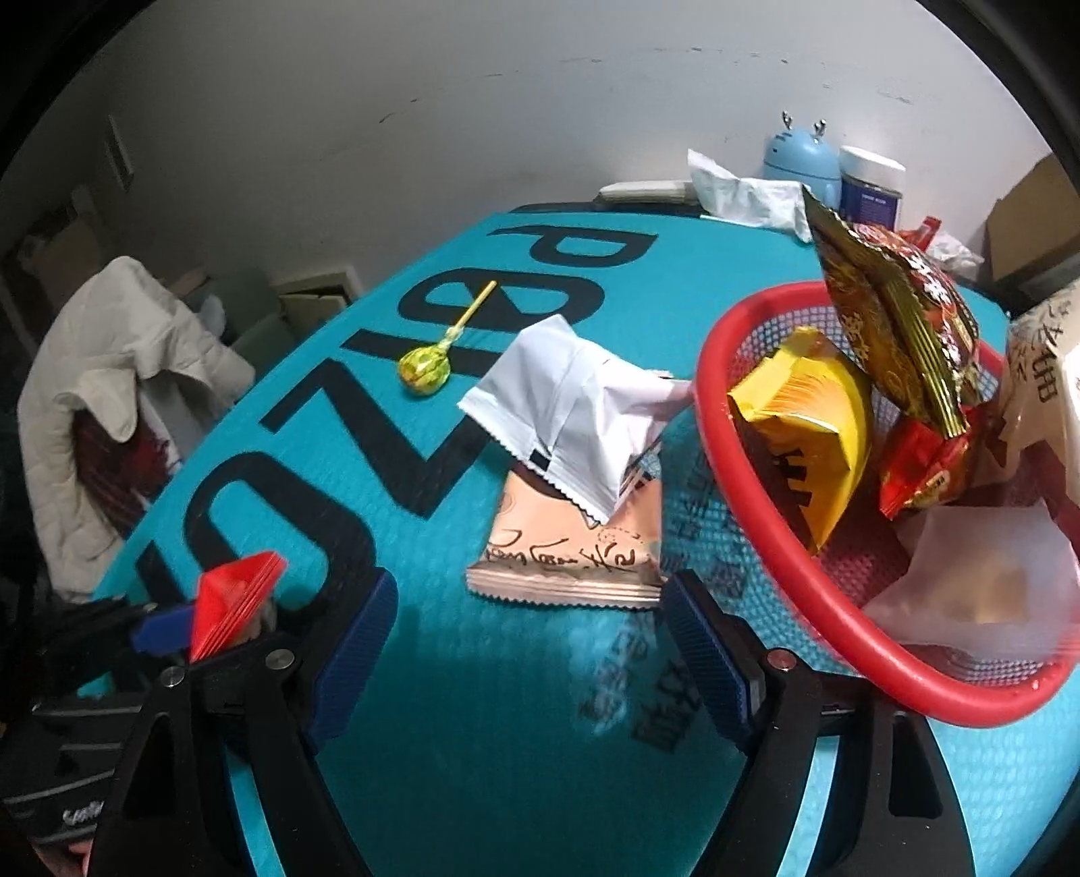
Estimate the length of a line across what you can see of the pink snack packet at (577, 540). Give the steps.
Actual size ≈ 5.7 cm
Opposite edges: (489, 536), (658, 545)
Size in pixels = sqrt((658 - 489)^2 + (545 - 536)^2) = 169 px
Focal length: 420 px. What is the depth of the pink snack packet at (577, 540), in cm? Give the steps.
Depth = focal length * actual size / size in pixels = 420 * 5.7 / 169 = 14.2 cm
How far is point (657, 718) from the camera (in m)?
0.10
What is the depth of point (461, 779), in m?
0.10
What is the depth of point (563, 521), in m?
0.14
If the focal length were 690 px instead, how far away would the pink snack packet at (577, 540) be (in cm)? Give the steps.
Depth = focal length * actual size / size in pixels = 690 * 5.7 / 169 = 23.3 cm
